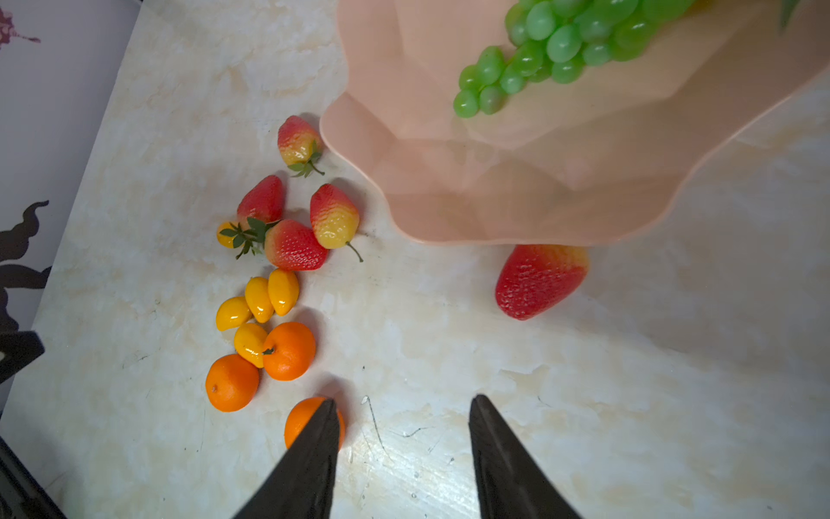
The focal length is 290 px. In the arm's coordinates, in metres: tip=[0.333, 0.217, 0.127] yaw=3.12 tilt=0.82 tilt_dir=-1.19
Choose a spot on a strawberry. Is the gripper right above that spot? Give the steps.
Strawberry: pixel (543, 273)
Where the gripper would land: (471, 376)
Gap right in the image ≈ 0.050 m
Gap up in the image ≈ 0.058 m
Image right, in the arm's axes = (cos(yaw), sin(yaw)) = (cos(3.12), sin(3.12)) = (-1.000, 0.022)
Image up, in the arm's axes = (-sin(yaw), cos(yaw)) = (-0.022, -1.000)
Move = gap right × image right + gap up × image up = 0.050 × (-1.000, 0.022) + 0.058 × (-0.022, -1.000) = (-0.051, -0.057) m
Target = tip + move = (0.333, 0.217) + (-0.051, -0.057) = (0.282, 0.160) m
Distance to move = √((-0.051)² + (-0.057)²) = 0.076 m
Lined up (within 0.02 m)? 0.076 ≥ 0.02, so no
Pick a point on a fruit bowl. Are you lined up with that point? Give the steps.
Fruit bowl: pixel (569, 170)
Where the gripper would land: (471, 376)
Gap right in the image ≈ 0.071 m
Gap up in the image ≈ 0.121 m
Image right, in the arm's axes = (cos(yaw), sin(yaw)) = (cos(3.12), sin(3.12)) = (-1.000, 0.022)
Image up, in the arm's axes = (-sin(yaw), cos(yaw)) = (-0.022, -1.000)
Move = gap right × image right + gap up × image up = 0.071 × (-1.000, 0.022) + 0.121 × (-0.022, -1.000) = (-0.074, -0.119) m
Target = tip + move = (0.333, 0.217) + (-0.074, -0.119) = (0.259, 0.098) m
Distance to move = √((-0.074)² + (-0.119)²) = 0.140 m
Lined up (within 0.02 m)? 0.140 ≥ 0.02, so no
